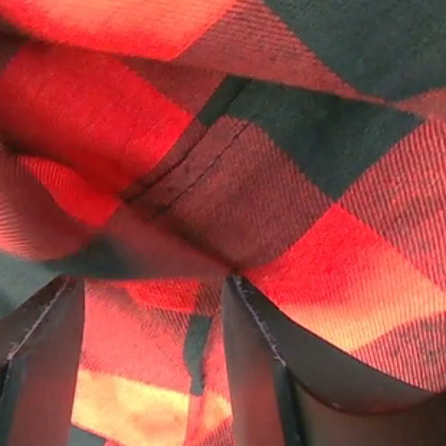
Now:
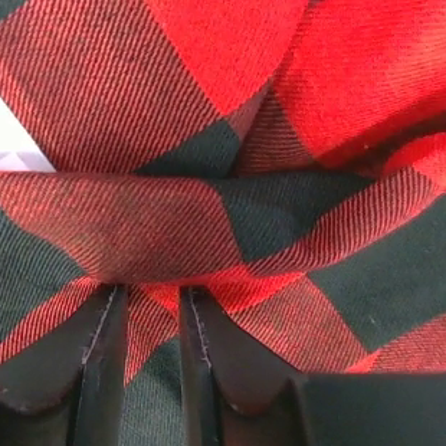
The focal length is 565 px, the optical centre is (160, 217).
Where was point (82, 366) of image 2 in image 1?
on the gripper
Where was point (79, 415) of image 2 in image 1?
on the gripper
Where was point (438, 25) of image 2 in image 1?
out of view
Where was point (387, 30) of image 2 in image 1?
out of view
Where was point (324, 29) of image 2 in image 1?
out of view
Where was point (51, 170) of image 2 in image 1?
out of view
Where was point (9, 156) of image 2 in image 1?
out of view
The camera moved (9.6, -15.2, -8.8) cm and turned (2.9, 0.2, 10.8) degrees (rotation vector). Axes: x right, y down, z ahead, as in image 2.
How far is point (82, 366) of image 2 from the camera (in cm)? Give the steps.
Same point in image 1: it moves with the camera, so can't triangulate
Depth ≈ 8.4 cm
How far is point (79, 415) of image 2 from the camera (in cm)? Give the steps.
Same point in image 1: it moves with the camera, so can't triangulate
Depth ≈ 7.2 cm
